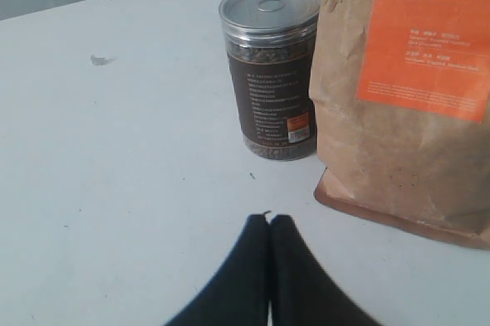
What is the projected distance from the fingertips to the dark silver-topped can at pixel (271,70) along the approach direction? Answer: Estimated 16.8 centimetres.
What up/down adjustment of the end effector, in its own frame, centers it on the dark silver-topped can at pixel (271,70)? Answer: Estimate: 1.7 centimetres up.
The gripper needs to line up with the dark silver-topped can at pixel (271,70); what side-to-side move does that take? Answer: That's 0.3 centimetres right.
